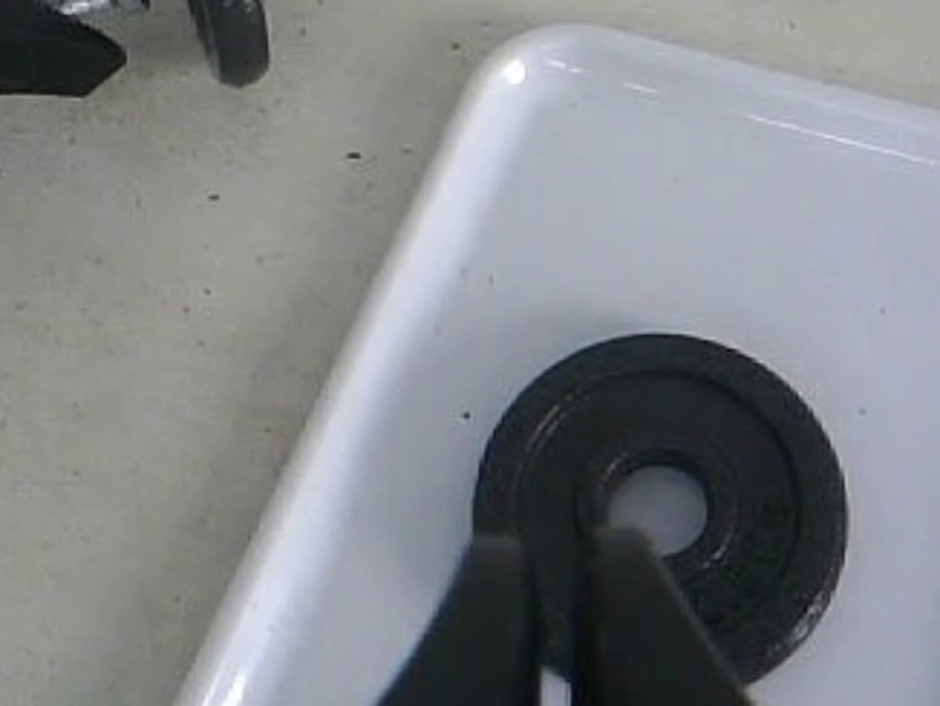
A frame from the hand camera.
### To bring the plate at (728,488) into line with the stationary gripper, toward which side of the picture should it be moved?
left

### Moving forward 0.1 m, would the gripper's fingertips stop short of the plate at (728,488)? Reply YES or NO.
YES.

